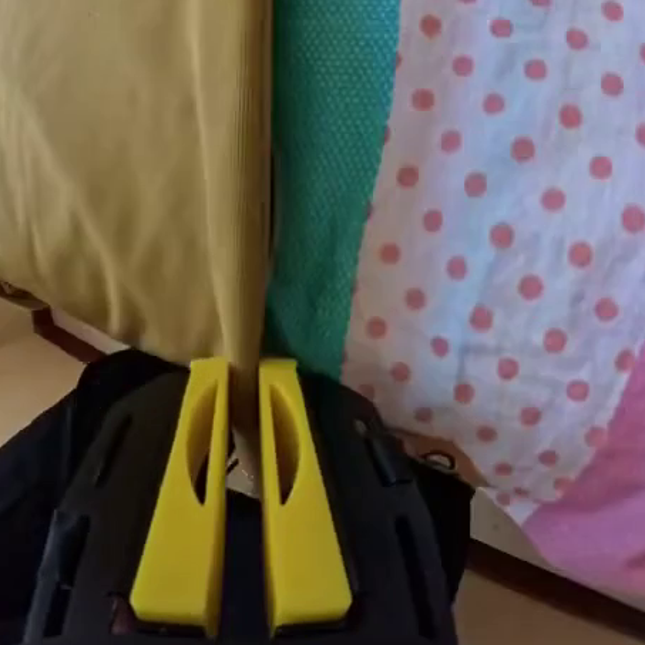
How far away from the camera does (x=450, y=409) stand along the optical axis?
16.1 cm

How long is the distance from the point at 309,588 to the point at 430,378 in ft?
0.378

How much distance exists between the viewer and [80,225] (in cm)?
21.3

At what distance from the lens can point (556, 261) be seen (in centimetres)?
12.8

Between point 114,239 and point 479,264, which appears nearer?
point 479,264

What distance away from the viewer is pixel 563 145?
0.120m

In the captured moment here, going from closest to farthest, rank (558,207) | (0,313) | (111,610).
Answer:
(111,610), (558,207), (0,313)

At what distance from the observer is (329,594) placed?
0.057 m

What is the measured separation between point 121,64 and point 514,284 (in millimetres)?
204

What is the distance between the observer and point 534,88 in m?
0.120

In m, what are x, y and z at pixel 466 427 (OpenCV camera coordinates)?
(0.062, 0.042, 0.161)

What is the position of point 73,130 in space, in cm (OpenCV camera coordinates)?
(-13.9, -12.0, 19.0)

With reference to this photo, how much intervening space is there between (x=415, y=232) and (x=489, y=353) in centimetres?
5.3

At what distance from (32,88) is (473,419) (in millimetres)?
316

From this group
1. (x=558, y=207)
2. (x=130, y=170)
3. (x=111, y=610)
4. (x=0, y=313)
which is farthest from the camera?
(x=0, y=313)

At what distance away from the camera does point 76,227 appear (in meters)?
0.216

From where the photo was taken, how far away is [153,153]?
0.177m

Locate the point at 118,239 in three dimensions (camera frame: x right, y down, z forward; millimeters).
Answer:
(-114, -50, 205)

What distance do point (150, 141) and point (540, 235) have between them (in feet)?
0.572

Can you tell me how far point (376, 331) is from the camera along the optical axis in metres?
0.167

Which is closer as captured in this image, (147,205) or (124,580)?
(124,580)

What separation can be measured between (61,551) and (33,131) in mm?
270
